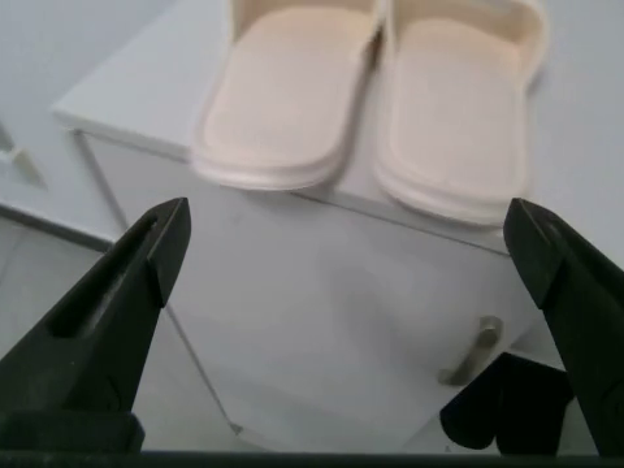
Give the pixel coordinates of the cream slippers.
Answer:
(451,111)

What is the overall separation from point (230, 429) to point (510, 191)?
0.734 m

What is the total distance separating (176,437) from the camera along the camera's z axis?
76.7 centimetres

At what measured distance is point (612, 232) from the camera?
19.3cm

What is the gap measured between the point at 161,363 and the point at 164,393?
5.8cm

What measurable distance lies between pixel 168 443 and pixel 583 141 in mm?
799

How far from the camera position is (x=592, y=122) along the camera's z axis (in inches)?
10.21

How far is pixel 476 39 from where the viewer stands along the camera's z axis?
28.4 cm

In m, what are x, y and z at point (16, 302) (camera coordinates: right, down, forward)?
(-0.627, 0.145, 0.909)

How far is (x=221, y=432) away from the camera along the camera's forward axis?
0.780m

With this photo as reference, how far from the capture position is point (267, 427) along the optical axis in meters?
0.695

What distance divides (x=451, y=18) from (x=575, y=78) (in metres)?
0.094

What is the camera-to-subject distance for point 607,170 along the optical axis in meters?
0.226

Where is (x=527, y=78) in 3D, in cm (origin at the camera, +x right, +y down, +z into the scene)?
(14.0, -10.1, 27.0)

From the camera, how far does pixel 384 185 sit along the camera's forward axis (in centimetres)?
21.2
